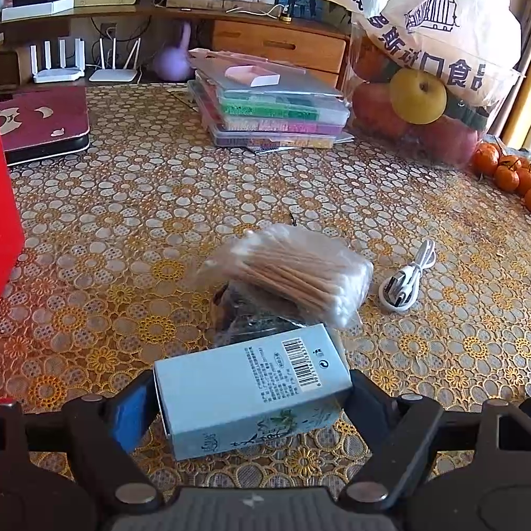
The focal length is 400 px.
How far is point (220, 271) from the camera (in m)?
0.198
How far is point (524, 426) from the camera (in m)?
0.072
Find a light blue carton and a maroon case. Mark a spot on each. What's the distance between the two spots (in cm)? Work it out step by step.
Light blue carton: pixel (227, 398), depth ≈ 12.7 cm
Maroon case: pixel (46, 123), depth ≈ 32.9 cm
Gap in the image plane ≈ 27.6 cm
Depth gap = 32.9 - 12.7 = 20.2 cm
Distance = sqrt(gap in the image plane^2 + depth gap^2) = sqrt(27.6^2 + 20.2^2) = 34.2 cm
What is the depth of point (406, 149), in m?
0.429
